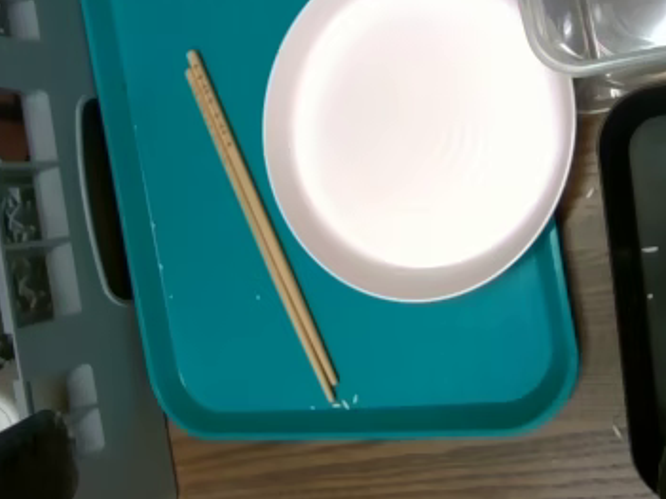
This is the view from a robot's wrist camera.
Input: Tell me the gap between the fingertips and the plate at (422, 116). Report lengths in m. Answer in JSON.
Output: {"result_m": 0.271}
